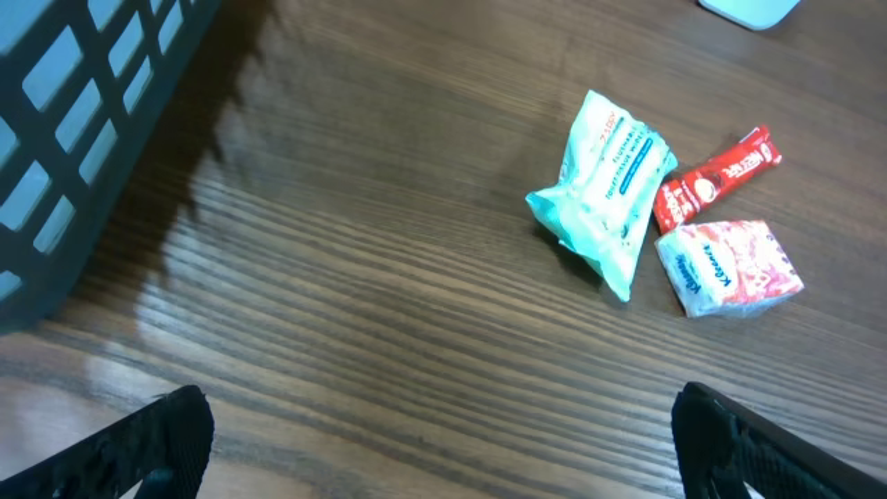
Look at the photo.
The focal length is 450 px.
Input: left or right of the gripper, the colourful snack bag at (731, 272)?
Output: right
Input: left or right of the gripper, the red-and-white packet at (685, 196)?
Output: right
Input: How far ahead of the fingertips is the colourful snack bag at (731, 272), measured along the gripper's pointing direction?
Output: 16 centimeters
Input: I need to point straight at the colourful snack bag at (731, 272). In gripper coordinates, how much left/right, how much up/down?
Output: right: 17 centimeters, down: 6 centimeters
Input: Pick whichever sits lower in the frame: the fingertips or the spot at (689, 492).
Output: the spot at (689, 492)
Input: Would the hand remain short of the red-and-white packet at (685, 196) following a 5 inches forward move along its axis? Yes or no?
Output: yes
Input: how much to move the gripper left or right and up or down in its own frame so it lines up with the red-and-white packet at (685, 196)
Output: right: 17 centimeters, down: 3 centimeters
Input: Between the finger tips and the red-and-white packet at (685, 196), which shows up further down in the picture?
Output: the finger tips
